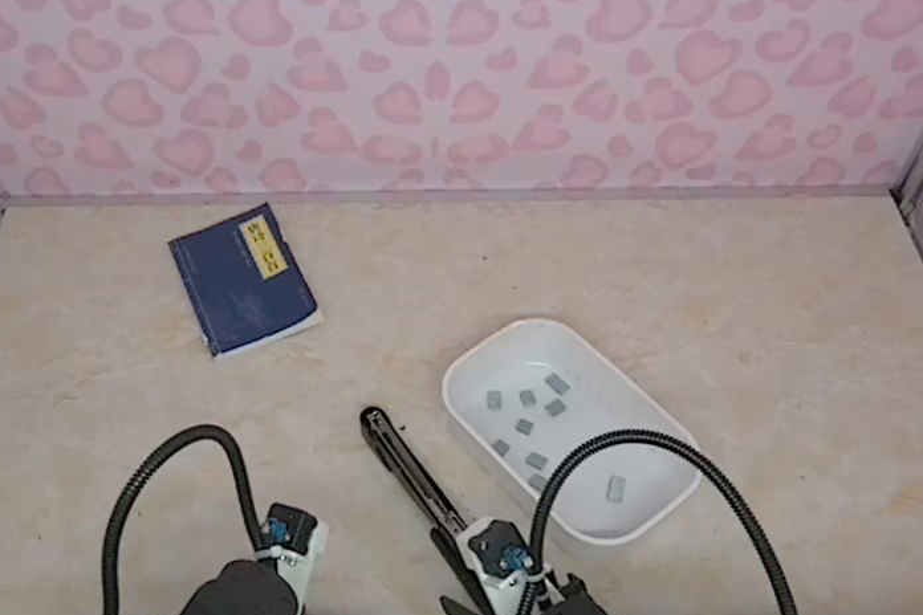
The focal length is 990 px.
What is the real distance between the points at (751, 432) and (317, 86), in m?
0.607
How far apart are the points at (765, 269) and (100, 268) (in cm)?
79.0
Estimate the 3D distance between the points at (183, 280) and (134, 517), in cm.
56.5
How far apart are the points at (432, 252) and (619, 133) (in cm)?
27.1
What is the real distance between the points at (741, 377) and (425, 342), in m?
0.343
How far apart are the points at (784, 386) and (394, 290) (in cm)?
43.6
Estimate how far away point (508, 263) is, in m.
1.176
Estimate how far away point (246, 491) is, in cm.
70.8
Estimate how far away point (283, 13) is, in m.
1.078
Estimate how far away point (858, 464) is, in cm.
100.2
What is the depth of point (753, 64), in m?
1.128
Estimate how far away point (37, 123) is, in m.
1.186
